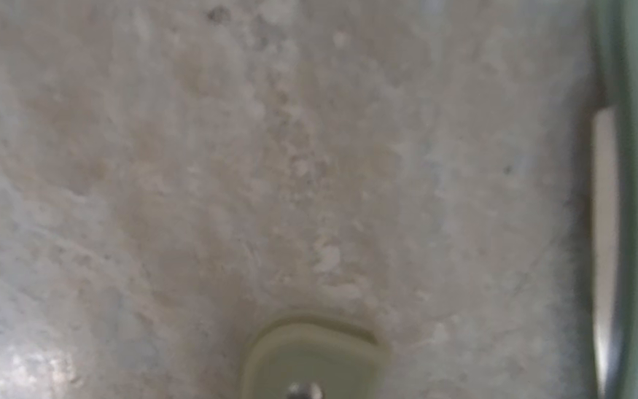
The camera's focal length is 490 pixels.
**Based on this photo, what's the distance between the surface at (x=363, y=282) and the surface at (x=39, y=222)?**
0.05 meters

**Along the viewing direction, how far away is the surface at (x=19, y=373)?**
0.07 meters

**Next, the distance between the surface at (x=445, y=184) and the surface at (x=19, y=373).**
0.08 meters

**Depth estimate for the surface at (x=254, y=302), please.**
0.08 meters

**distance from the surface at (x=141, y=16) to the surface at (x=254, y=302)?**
0.04 meters

